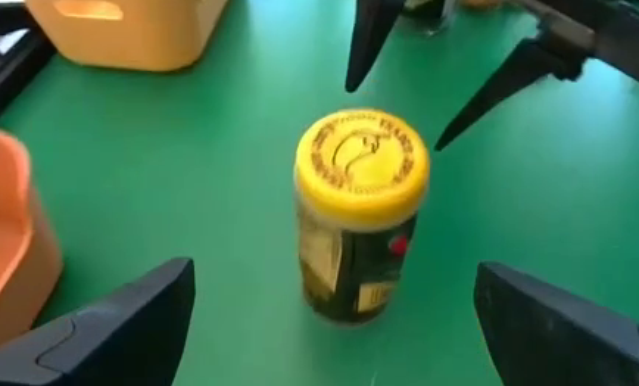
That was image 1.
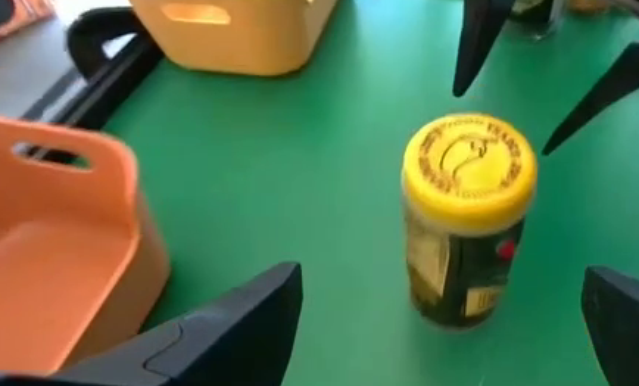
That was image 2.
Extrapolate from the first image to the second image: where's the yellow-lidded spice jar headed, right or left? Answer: Right.
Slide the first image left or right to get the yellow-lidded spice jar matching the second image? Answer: Right.
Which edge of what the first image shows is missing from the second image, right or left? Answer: Right.
